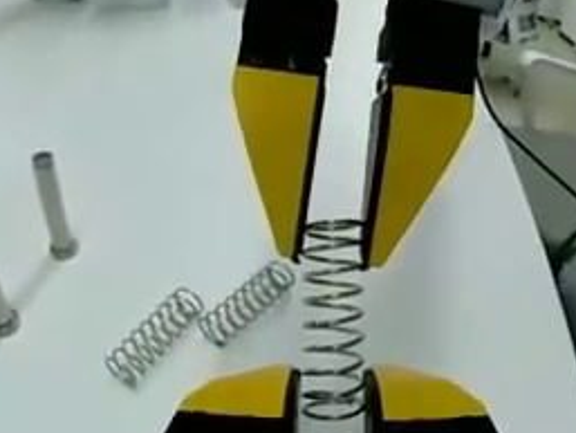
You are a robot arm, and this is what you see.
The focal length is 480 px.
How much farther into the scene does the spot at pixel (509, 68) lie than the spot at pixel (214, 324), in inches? 95.2
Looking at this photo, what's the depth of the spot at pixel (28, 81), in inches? 16.5
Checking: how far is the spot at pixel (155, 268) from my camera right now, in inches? 9.3
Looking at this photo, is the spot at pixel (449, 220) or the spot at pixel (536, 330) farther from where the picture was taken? spot at pixel (449, 220)
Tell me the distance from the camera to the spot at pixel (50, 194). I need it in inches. 8.3
